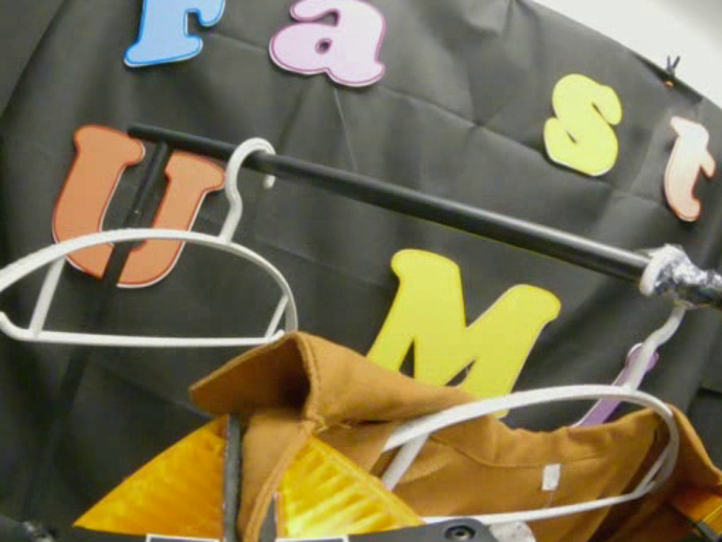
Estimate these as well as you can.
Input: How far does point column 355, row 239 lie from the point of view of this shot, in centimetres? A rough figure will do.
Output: 71
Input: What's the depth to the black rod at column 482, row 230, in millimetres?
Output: 245
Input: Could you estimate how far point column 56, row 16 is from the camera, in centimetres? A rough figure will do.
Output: 60
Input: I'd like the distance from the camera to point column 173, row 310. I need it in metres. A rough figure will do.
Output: 0.68
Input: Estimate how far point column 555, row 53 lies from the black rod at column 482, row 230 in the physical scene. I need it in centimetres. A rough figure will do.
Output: 77
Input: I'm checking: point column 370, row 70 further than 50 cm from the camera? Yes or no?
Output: yes
